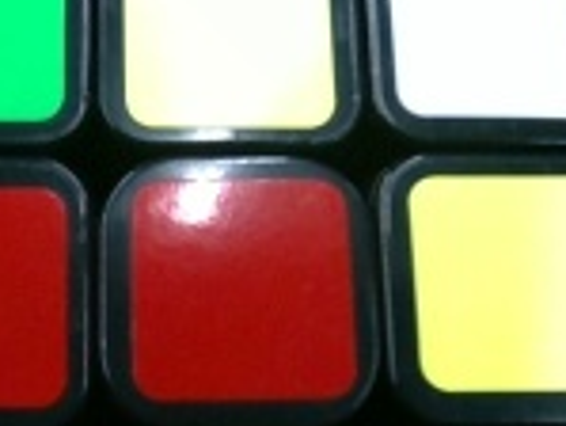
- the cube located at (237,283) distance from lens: 7.1 centimetres
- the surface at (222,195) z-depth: 7.1 centimetres
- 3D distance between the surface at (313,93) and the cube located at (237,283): 1.8 centimetres
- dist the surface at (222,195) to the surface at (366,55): 1.8 centimetres
